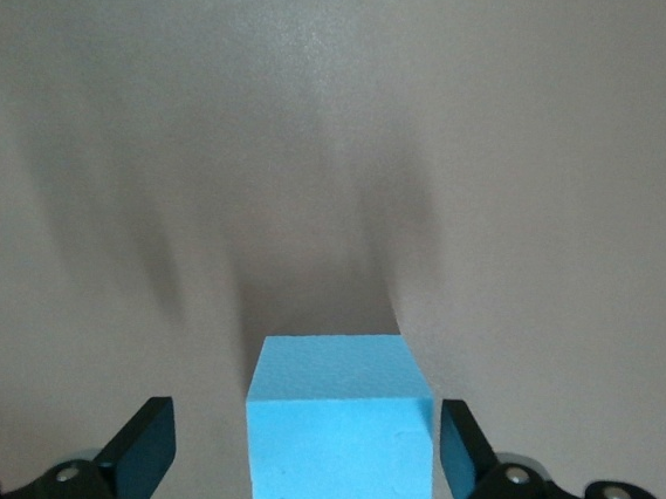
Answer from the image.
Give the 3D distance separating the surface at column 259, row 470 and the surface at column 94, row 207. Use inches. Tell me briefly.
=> About 4.9 inches apart.
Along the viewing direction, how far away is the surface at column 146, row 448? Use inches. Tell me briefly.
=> Maybe 5.1 inches.
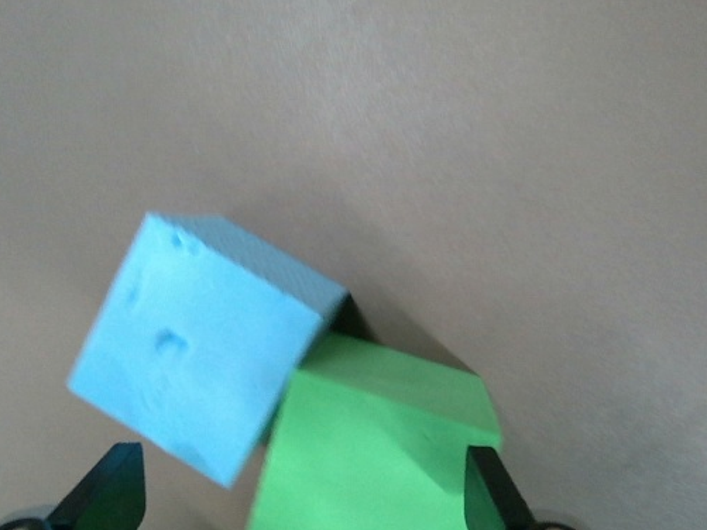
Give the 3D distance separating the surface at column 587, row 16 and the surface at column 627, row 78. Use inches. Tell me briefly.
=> About 1.0 inches apart.
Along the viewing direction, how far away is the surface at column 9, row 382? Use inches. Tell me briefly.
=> Maybe 9.1 inches.
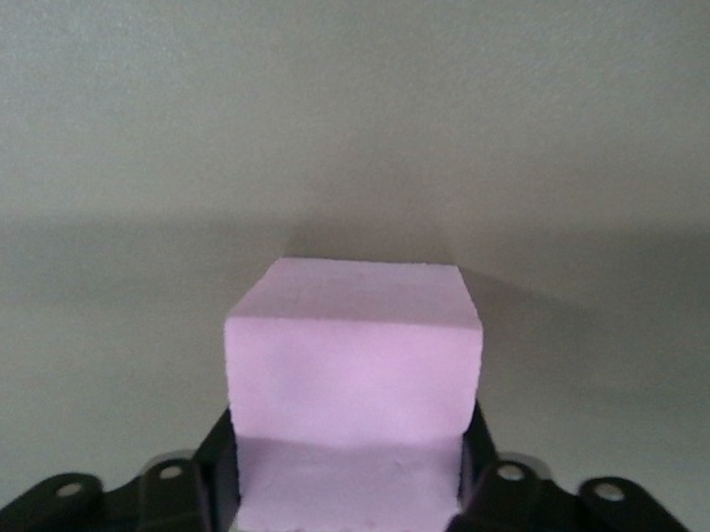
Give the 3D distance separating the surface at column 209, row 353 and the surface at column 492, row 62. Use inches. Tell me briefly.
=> About 5.5 inches apart.
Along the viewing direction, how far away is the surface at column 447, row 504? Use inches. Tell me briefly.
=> Maybe 5.5 inches.
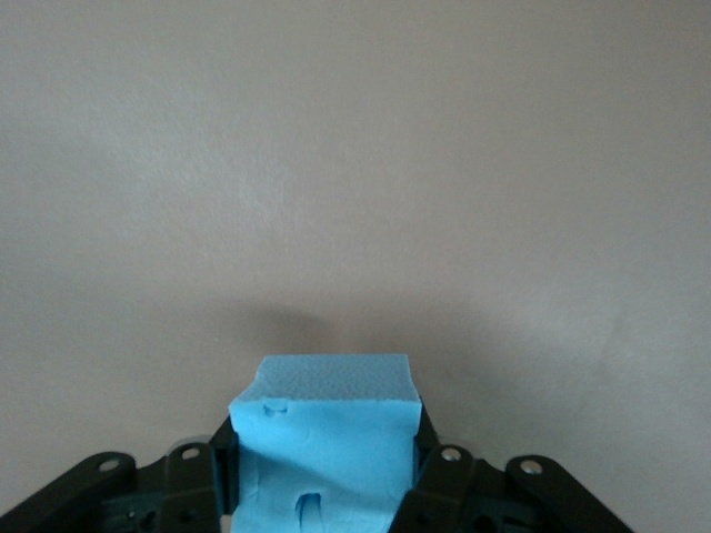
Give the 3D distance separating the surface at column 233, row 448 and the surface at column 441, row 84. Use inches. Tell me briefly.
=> About 7.8 inches apart.
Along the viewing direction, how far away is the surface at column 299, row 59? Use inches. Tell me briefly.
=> Maybe 8.8 inches.
